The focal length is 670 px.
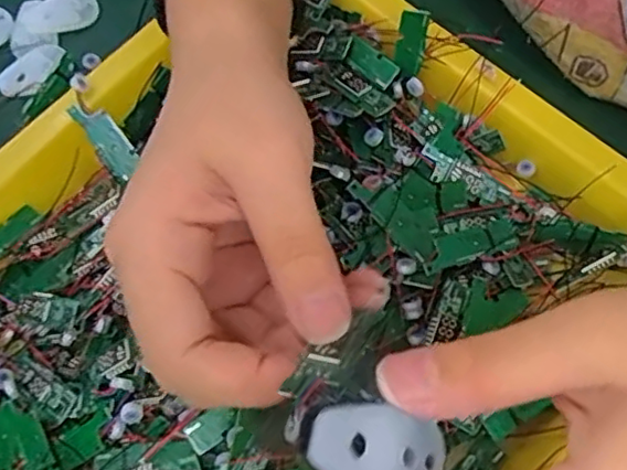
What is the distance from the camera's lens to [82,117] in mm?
299

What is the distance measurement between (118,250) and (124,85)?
14.9 cm

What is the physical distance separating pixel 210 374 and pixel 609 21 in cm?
19.7

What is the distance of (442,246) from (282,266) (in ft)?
0.332

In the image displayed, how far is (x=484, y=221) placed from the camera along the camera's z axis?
268mm

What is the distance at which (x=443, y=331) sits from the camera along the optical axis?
0.838 ft

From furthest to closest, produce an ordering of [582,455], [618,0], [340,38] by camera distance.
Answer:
1. [340,38]
2. [618,0]
3. [582,455]

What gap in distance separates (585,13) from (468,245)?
0.333 ft

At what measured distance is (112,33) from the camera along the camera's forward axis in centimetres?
35.4

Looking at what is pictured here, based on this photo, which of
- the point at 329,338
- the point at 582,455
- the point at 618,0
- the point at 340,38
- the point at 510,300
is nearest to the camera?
the point at 582,455

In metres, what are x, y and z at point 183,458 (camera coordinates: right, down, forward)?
(-0.047, 0.083, 0.257)

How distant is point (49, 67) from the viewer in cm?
34.5

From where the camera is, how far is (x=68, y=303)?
276 mm

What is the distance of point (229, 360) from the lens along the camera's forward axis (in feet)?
0.555

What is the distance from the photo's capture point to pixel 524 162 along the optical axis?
0.925ft

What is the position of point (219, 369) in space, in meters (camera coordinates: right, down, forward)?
(-0.023, 0.033, 0.168)

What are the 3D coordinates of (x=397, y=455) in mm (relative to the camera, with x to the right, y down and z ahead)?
(19, 50, 151)

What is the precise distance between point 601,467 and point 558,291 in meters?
0.136

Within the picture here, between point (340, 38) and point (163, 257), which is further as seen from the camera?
point (340, 38)

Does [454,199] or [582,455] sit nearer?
[582,455]

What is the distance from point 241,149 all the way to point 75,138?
144mm

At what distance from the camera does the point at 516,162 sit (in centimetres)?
28.8
